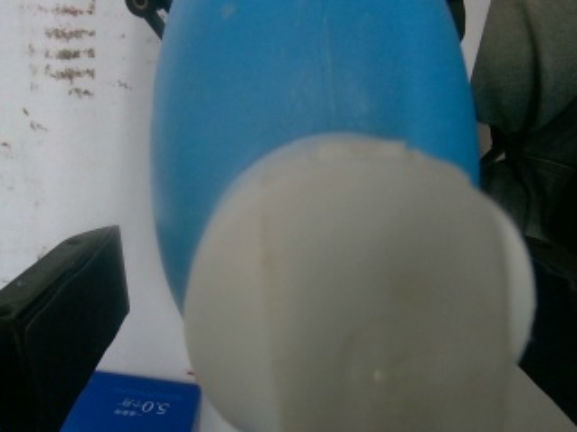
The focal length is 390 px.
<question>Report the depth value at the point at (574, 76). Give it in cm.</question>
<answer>Roughly 34.5 centimeters.</answer>
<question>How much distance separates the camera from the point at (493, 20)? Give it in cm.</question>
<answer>About 32.8 centimeters.</answer>
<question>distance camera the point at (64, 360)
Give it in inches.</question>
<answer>Looks like 2.7 inches.</answer>
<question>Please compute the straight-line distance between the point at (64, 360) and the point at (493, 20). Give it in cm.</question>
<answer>The distance is about 38.0 centimeters.</answer>
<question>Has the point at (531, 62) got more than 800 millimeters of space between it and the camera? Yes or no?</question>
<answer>no</answer>
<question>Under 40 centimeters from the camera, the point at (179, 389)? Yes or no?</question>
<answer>yes</answer>
